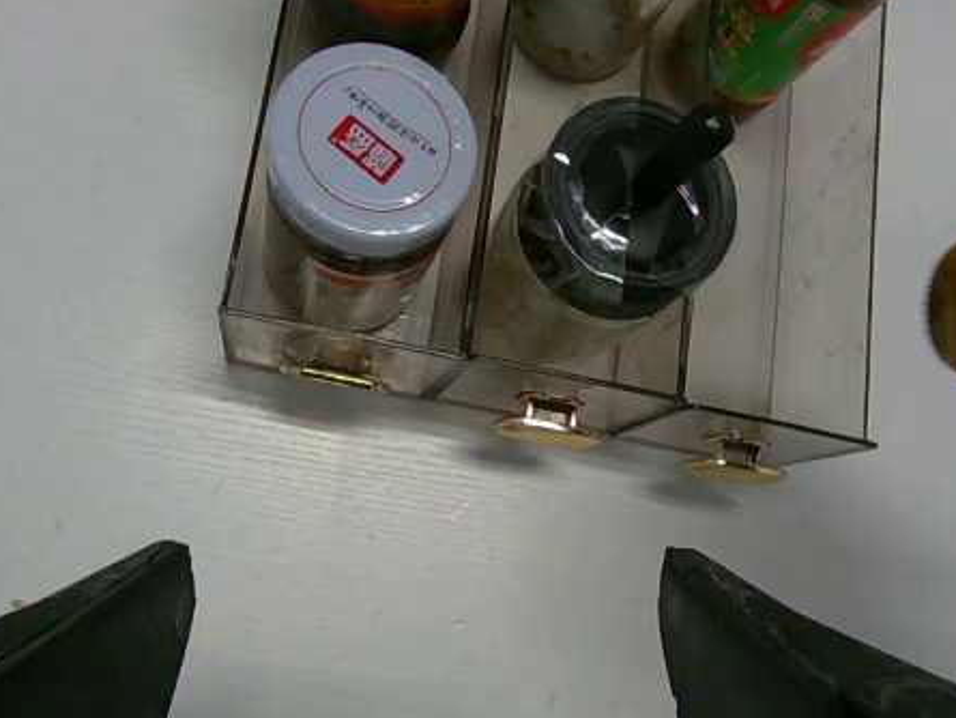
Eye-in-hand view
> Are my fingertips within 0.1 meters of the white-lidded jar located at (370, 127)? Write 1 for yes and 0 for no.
0
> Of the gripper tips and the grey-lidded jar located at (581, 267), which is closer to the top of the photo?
the grey-lidded jar located at (581, 267)
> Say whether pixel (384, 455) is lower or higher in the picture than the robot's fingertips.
higher
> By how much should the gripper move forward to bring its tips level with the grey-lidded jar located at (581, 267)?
approx. 0.113 meters
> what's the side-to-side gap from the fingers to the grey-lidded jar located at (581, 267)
0.041 meters right
